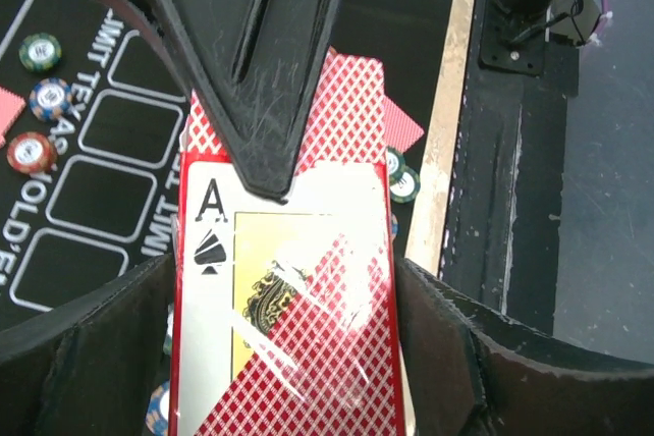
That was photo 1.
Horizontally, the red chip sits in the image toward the left.
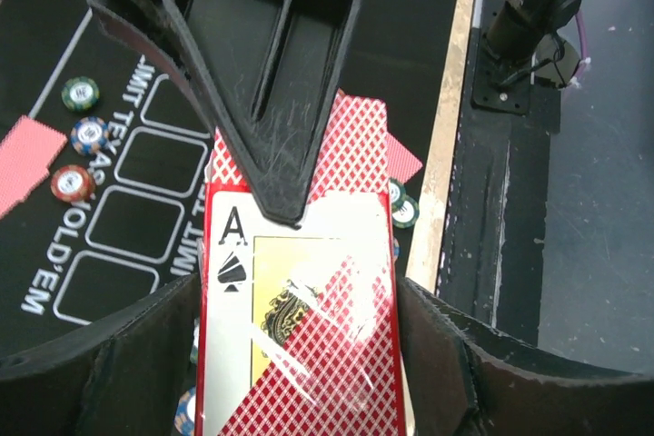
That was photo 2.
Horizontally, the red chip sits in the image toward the left.
